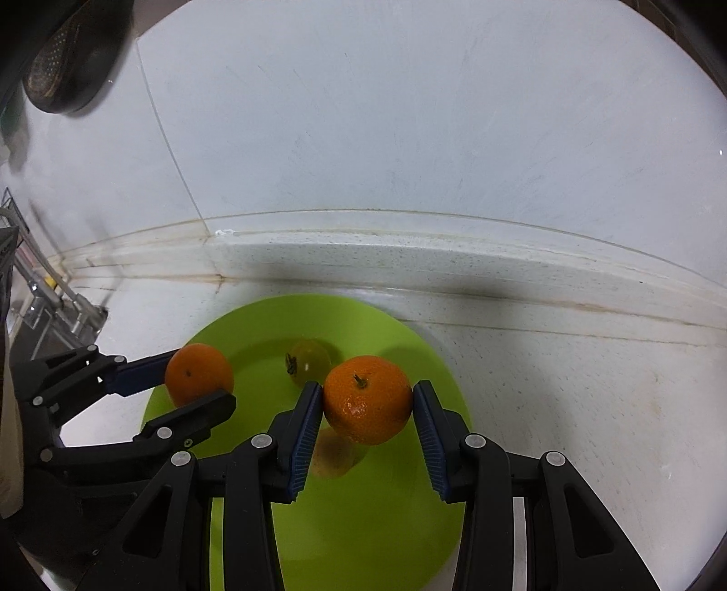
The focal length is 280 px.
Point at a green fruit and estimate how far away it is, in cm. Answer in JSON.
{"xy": [306, 360], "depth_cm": 15.7}
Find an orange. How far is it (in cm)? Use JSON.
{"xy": [367, 393], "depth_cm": 10.4}
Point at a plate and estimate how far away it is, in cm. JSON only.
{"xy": [372, 528], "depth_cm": 11.5}
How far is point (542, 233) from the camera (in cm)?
16.5
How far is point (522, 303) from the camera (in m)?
0.201
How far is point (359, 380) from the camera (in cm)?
10.6
